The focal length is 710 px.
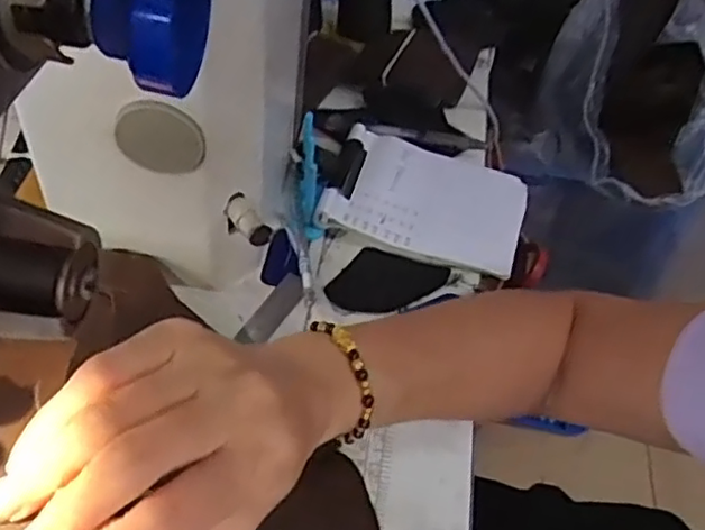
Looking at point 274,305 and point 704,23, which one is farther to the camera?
point 704,23

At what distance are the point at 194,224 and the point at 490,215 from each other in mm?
218

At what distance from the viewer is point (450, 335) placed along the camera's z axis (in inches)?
14.33

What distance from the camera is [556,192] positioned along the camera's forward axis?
2.625 ft

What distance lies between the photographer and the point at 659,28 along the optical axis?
0.761 meters

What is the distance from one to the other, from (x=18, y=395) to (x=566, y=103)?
656 mm

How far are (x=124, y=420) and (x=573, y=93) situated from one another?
2.161 ft

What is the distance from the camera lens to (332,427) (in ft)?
0.961

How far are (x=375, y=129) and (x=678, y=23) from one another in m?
0.415

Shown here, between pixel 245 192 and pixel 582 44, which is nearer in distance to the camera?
pixel 245 192

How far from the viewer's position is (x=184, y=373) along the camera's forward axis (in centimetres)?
21.9

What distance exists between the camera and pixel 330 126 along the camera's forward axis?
587mm

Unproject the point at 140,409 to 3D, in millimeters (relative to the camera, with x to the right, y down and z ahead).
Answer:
(-60, 41, 202)

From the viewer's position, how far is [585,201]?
31.39 inches

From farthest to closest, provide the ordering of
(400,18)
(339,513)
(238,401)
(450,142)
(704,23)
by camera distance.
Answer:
1. (704,23)
2. (400,18)
3. (450,142)
4. (339,513)
5. (238,401)

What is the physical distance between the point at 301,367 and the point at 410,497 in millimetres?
161

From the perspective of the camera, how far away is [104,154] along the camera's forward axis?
398 mm

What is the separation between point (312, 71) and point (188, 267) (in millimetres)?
252

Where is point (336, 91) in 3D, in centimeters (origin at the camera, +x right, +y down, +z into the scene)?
(-1.5, -15.7, 64.2)

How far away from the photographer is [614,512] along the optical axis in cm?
58.1

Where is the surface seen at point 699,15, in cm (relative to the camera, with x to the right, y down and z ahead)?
(37.7, -27.1, 77.0)

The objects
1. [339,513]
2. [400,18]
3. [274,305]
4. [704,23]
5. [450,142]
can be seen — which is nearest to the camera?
[339,513]
